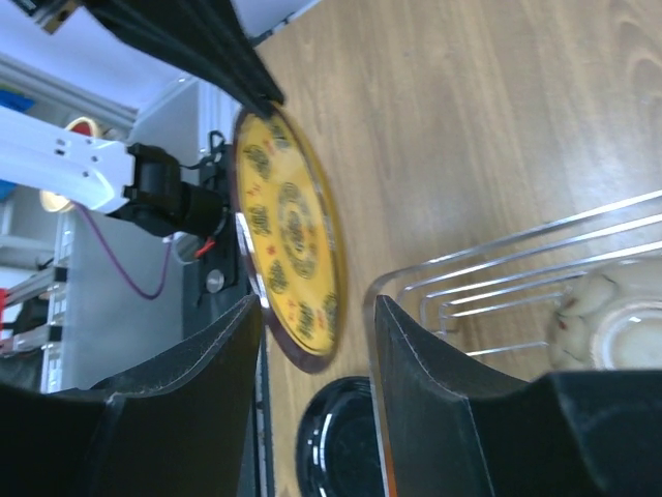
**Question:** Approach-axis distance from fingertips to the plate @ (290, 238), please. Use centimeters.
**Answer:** 8.4 cm.

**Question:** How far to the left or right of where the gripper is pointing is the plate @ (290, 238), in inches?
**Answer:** Left 0.8 in.

